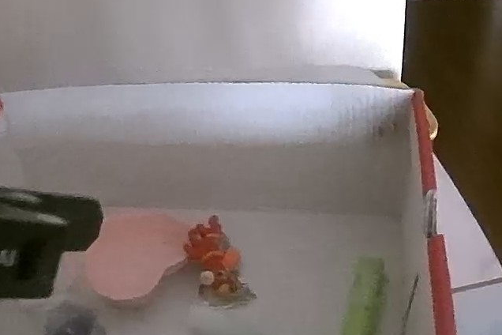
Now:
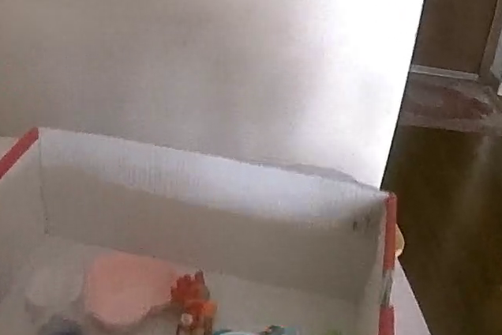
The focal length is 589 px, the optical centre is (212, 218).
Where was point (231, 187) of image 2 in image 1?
[229, 116]
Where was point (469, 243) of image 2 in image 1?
out of view
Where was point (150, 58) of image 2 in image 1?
out of view
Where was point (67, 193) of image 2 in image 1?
[51, 159]
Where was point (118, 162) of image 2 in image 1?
[97, 113]
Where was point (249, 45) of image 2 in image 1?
out of view
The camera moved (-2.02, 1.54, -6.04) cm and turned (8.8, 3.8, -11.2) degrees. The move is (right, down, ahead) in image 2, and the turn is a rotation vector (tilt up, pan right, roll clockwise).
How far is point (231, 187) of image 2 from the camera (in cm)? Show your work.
In image 1: (229, 116)
Lens distortion: small
Without the rotation = (229, 116) rotated by (-8.8, -3.8, 11.2) degrees = (201, 208)
Parallax in x = 201 - 231 = -30 px
Pixels from centre = 201 - 212 = -11 px
Depth = (focal length * move right - pixels from centre * move ahead) / parallax = (589 * (-2.02) - (-11) * (-6.04)) / (-30) = (-1189.78 - 66.44) / (-30) = -1256.22 / (-30) = 41.9 cm
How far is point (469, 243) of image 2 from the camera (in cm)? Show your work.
In image 1: out of view, so can't triangulate
Depth ~ 177.8 cm
